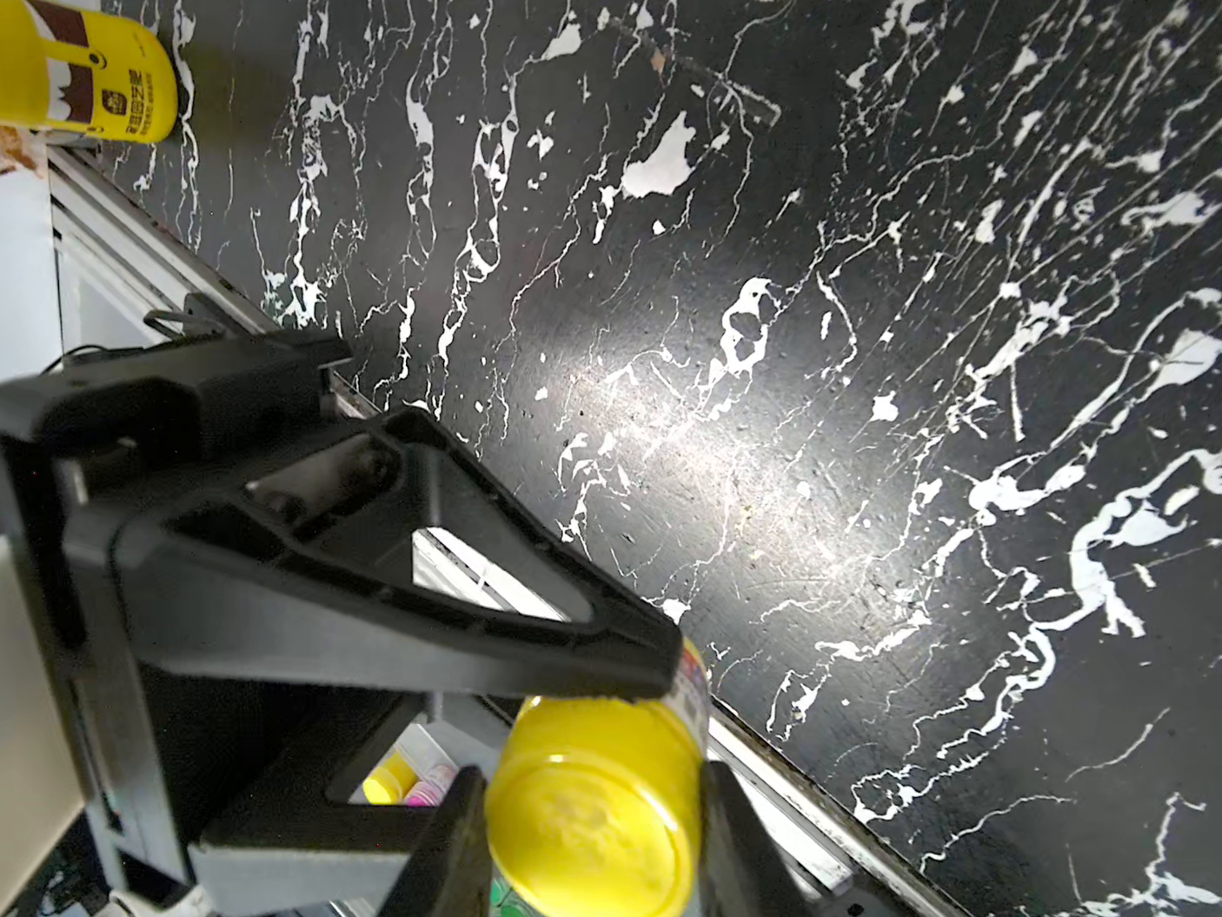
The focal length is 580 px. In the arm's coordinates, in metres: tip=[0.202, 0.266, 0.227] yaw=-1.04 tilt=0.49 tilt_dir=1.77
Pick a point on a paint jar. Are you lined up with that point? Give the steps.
Paint jar: at (594, 794)
Where the gripper would land: (605, 794)
Offset right in the picture ≈ 0.003 m
Offset up in the picture ≈ 0.012 m
Picture right, in the arm's axes = (cos(yaw), sin(yaw)) = (cos(-1.04), sin(-1.04)) = (0.506, -0.862)
Picture up, in the arm's axes = (-sin(yaw), cos(yaw)) = (0.862, 0.506)
Move = offset right × picture right + offset up × picture up = 0.003 × (0.506, -0.862) + 0.012 × (0.862, 0.506) = (0.012, 0.003) m
Goal = tip + move = (0.202, 0.266) + (0.012, 0.003) = (0.214, 0.269) m
Length of the move = √(0.012² + 0.003²) = 0.012 m
Lined up (within 0.02 m)? 0.012 < 0.02, so yes
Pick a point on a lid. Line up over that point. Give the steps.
Lid: at (587, 849)
Where the gripper would land: (605, 794)
Offset right in the picture ≈ 0.003 m
Offset up in the picture ≈ 0.003 m
Picture right, in the arm's axes = (cos(yaw), sin(yaw)) = (cos(-1.04), sin(-1.04)) = (0.506, -0.862)
Picture up, in the arm's axes = (-sin(yaw), cos(yaw)) = (0.862, 0.506)
Move = offset right × picture right + offset up × picture up = 0.003 × (0.506, -0.862) + 0.003 × (0.862, 0.506) = (0.004, -0.001) m
Goal = tip + move = (0.202, 0.266) + (0.004, -0.001) = (0.206, 0.265) m
Length of the move = √(0.004² + (-0.001)²) = 0.004 m
Lined up before moving (within 0.02 m)? 0.004 < 0.02, so yes
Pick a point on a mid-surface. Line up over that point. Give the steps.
Mid-surface: at (913, 276)
Where the gripper would land: (605, 794)
Offset right in the picture ≈ 0.032 m
Offset up in the picture ≈ 0.072 m
Picture right, in the arm's axes = (cos(yaw), sin(yaw)) = (cos(-1.04), sin(-1.04)) = (0.506, -0.862)
Picture up, in the arm's axes = (-sin(yaw), cos(yaw)) = (0.862, 0.506)
Move = offset right × picture right + offset up × picture up = 0.032 × (0.506, -0.862) + 0.072 × (0.862, 0.506) = (0.078, 0.009) m
Goal = tip + move = (0.202, 0.266) + (0.078, 0.009) = (0.280, 0.275) m
Length of the move = √(0.078² + 0.009²) = 0.079 m
Lined up before moving (within 0.02 m)? 0.079 ≥ 0.02, so no
